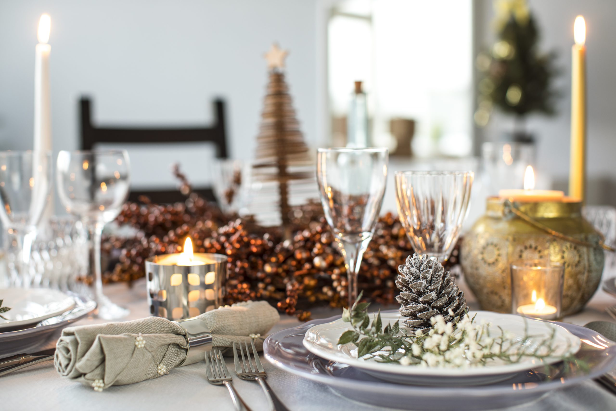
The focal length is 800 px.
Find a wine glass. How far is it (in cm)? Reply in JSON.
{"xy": [95, 205], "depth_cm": 87.5}
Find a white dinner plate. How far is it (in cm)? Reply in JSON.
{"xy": [443, 375], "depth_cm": 57.8}
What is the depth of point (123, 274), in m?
0.935
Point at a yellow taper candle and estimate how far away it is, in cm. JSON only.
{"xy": [578, 113], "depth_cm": 90.9}
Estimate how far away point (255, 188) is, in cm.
98.3
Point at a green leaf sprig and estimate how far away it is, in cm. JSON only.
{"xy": [445, 343], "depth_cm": 60.4}
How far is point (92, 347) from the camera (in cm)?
61.6
